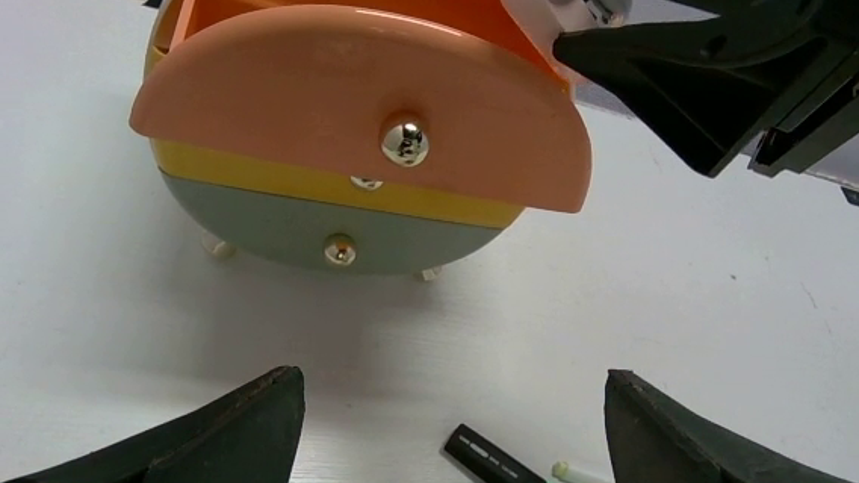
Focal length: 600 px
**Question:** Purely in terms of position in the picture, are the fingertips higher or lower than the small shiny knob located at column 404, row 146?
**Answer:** Lower

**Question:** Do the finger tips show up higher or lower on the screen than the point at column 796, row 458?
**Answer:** Higher

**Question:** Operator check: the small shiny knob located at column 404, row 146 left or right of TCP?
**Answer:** Left

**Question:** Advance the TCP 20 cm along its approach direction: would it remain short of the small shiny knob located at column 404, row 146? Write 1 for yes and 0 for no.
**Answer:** 0

